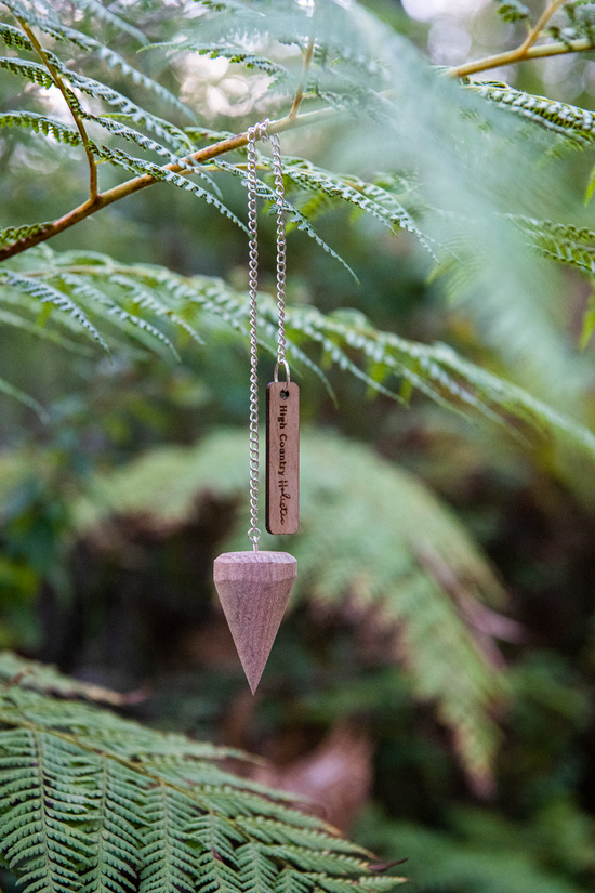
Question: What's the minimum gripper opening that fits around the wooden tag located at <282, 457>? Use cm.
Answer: 1.0 centimeters.

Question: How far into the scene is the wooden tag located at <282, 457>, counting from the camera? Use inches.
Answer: 9.6 inches.

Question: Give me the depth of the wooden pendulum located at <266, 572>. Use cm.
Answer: 22.7 centimeters.

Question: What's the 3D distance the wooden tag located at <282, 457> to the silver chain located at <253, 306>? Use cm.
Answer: 4.6 centimeters.

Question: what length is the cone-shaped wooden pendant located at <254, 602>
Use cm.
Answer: 3.9 centimeters.

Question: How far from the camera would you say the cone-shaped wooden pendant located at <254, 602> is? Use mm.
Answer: 229 millimeters.

